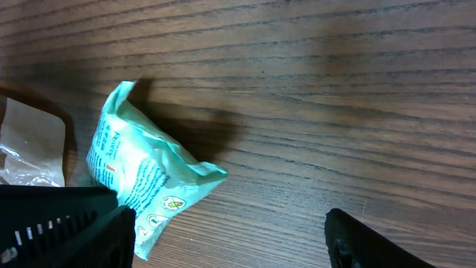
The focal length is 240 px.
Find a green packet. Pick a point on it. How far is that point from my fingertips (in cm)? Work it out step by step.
Where the fingertips would meet: pixel (235, 221), depth ≈ 9.5 cm
Green packet: pixel (141, 163), depth ≈ 12.6 cm
Ahead = object depth − fingertip depth = 12.6 − 9.5 = 3.1 cm
Right of the fingertips ≈ -4.9 cm
Down from the fingertips ≈ -1.9 cm
Distance = √(ahead² + right² + down²) = √(3.1² + (-4.9)² + (-1.9)²) = 6.1 cm
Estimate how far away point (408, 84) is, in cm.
10.5
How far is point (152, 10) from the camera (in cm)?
12.5
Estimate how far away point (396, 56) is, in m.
0.103
